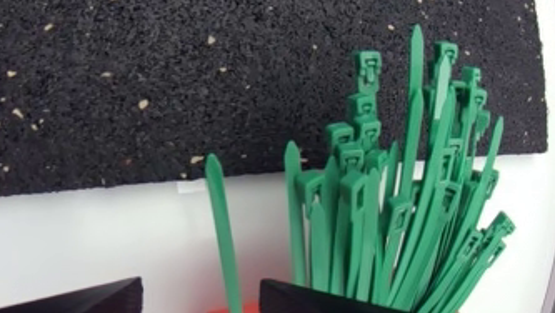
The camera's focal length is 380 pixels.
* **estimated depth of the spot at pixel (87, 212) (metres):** 0.178
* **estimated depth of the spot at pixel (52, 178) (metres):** 0.161
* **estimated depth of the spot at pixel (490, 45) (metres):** 0.247
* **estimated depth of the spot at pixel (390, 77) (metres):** 0.217
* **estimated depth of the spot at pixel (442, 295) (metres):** 0.159
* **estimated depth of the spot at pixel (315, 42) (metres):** 0.199
